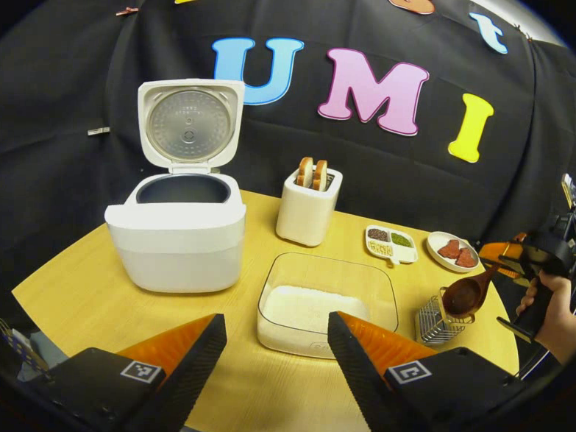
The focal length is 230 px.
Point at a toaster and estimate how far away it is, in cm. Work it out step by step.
Position in the image: (308, 207)
Edges: (281, 197), (333, 211)
Size in the image = sqrt((333 - 281)^2 + (211 - 197)^2) = 54 px
Actual size: about 12.6 cm
Distance from the camera = focal length * actual size / size in the image = 230 * 12.6 / 54 = 53.7 cm
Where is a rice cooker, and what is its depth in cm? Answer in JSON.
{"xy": [177, 239], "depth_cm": 30.2}
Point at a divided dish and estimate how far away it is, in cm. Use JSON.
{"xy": [391, 243], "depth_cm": 59.7}
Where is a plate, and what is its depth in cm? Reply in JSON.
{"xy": [454, 250], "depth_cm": 56.9}
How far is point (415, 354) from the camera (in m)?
0.080
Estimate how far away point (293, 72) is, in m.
0.635
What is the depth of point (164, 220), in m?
0.301
